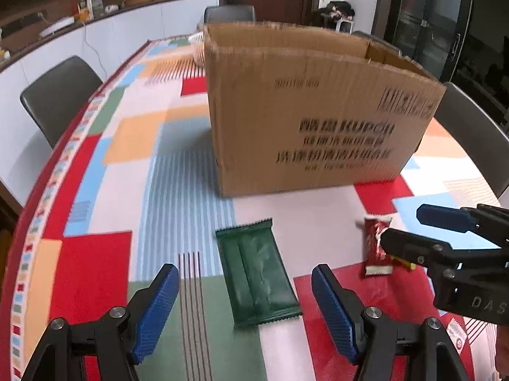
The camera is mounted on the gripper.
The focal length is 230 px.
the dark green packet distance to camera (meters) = 0.172
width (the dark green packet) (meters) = 0.050
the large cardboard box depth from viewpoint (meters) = 0.155
